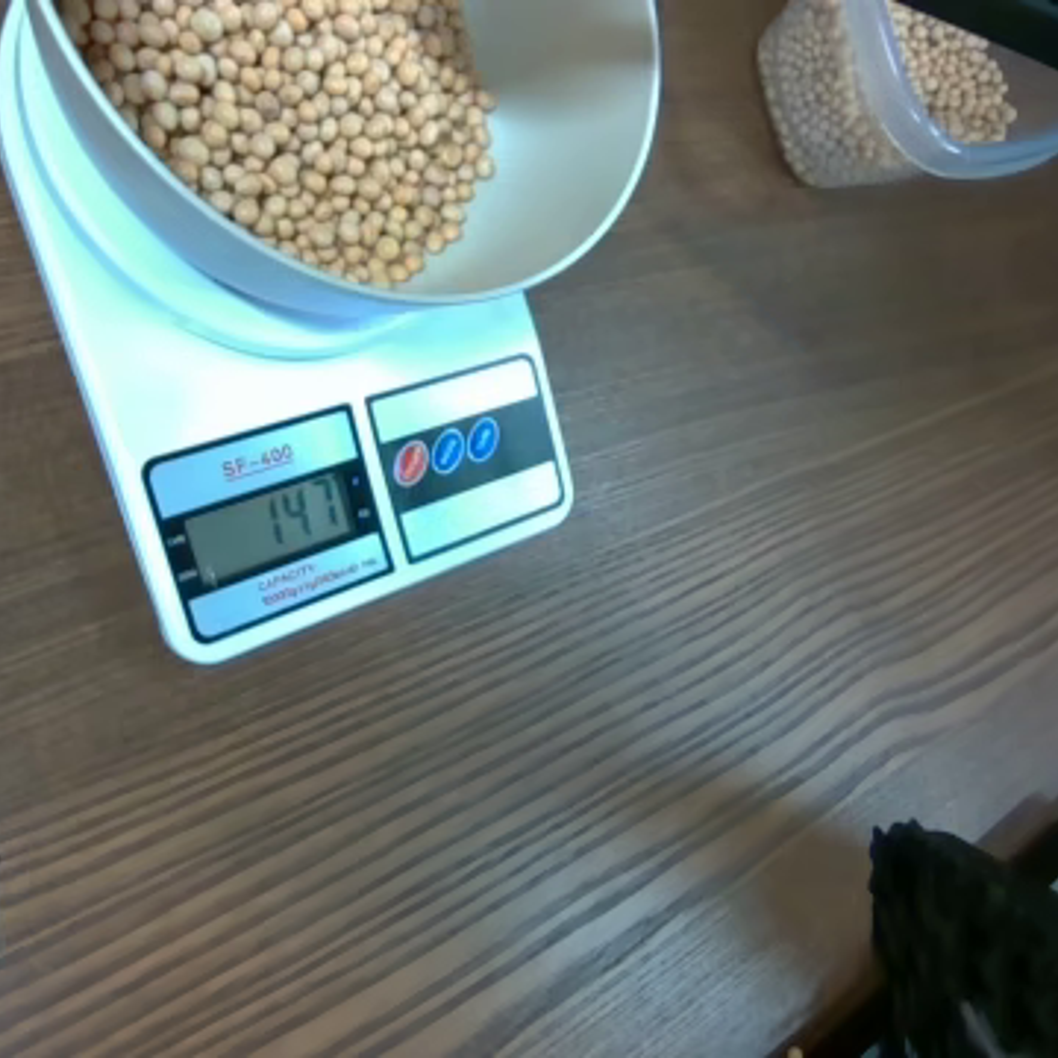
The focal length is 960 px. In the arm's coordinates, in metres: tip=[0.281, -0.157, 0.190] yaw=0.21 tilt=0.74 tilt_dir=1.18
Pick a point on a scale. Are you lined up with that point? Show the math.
Scale: pixel (330, 451)
Where the gripper would land if lowered vertically: (123, 728)
Gap right in the picture ≈ 0.054 m
Gap up in the picture ≈ 0.085 m
Picture right, in the arm's axes = (cos(yaw), sin(yaw)) = (cos(0.21), sin(0.21)) = (0.978, 0.208)
Picture up, in the arm's axes = (-sin(yaw), cos(yaw)) = (-0.208, 0.978)
Move = gap right × picture right + gap up × picture up = 0.054 × (0.978, 0.208) + 0.085 × (-0.208, 0.978) = (0.035, 0.094) m
Goal = tip + move = (0.281, -0.157) + (0.035, 0.094) = (0.316, -0.063) m
Length of the move = √(0.035² + 0.094²) = 0.100 m
Lined up (within 0.02 m)? 0.100 ≥ 0.02, so no
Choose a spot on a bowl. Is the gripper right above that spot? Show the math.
Bowl: pixel (565, 54)
Where the gripper would land if lowered vertically: (123, 728)
Gap right in the picture ≈ 0.104 m
Gap up in the picture ≈ 0.201 m
Picture right, in the arm's axes = (cos(yaw), sin(yaw)) = (cos(0.21), sin(0.21)) = (0.978, 0.208)
Picture up, in the arm's axes = (-sin(yaw), cos(yaw)) = (-0.208, 0.978)
Move = gap right × picture right + gap up × picture up = 0.104 × (0.978, 0.208) + 0.201 × (-0.208, 0.978) = (0.060, 0.218) m
Goal = tip + move = (0.281, -0.157) + (0.060, 0.218) = (0.341, 0.061) m
Length of the move = √(0.060² + 0.218²) = 0.226 m
Lined up (within 0.02 m)? 0.226 ≥ 0.02, so no
